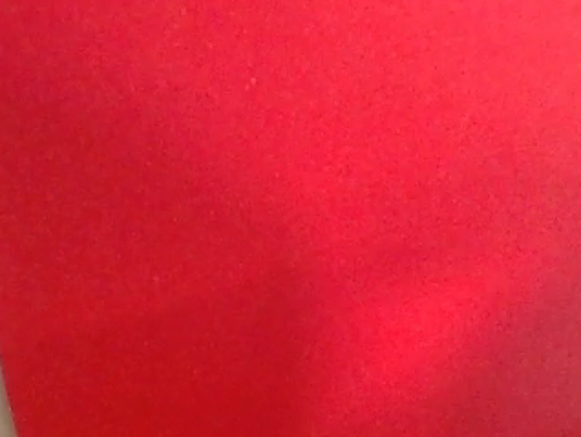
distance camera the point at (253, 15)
7.2 centimetres
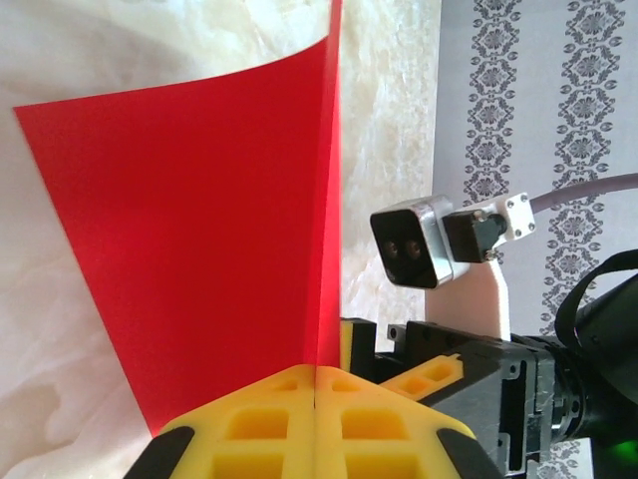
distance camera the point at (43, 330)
12.4 centimetres
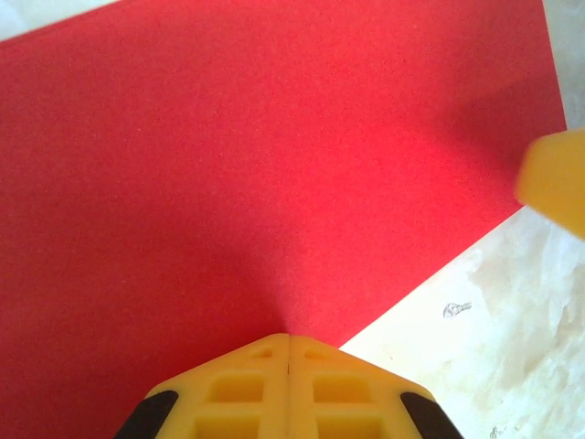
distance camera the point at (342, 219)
9.5 centimetres
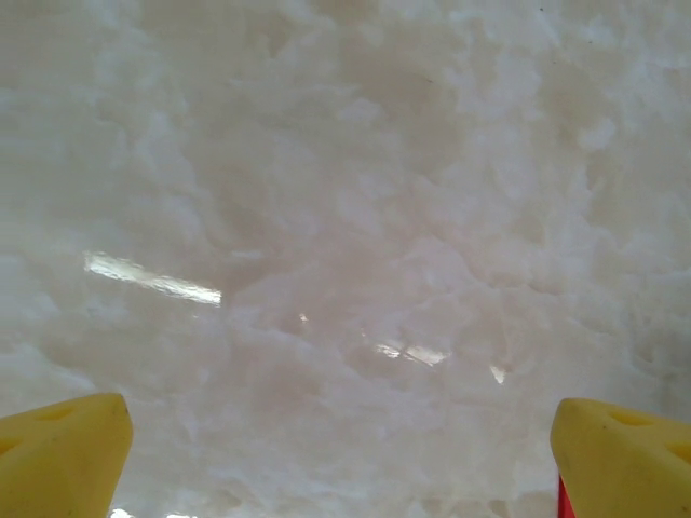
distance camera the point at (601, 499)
7.8 centimetres
